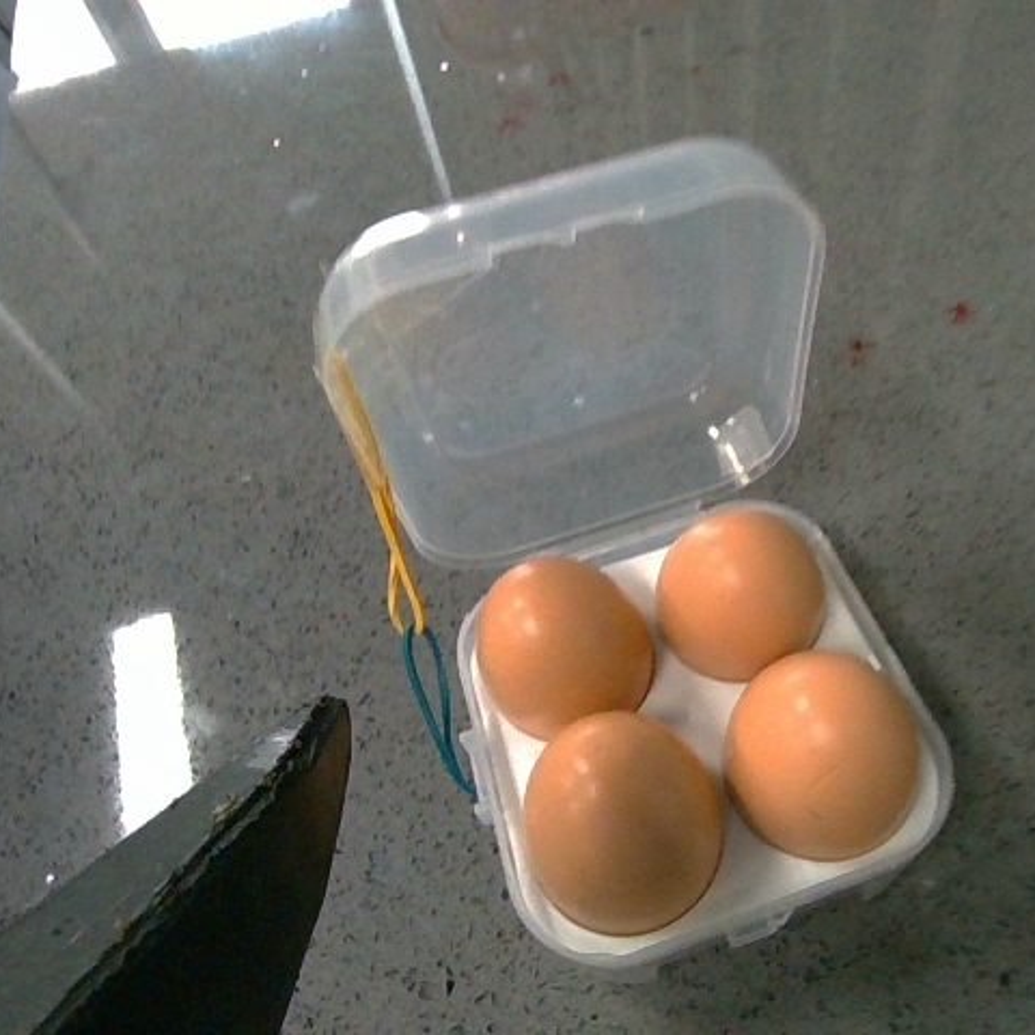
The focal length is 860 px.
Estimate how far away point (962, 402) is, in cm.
30.4
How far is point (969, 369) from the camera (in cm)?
31.5
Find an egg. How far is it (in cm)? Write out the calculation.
Pixel: (820, 753)
Edges: (822, 652), (822, 859)
Apparent size = 859 - 652 = 207 px
Real size ≈ 4.3 cm
Depth = focal length * real size / apparent size = 860 * 4.3 / 207 = 17.9 cm
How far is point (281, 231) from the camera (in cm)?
42.5
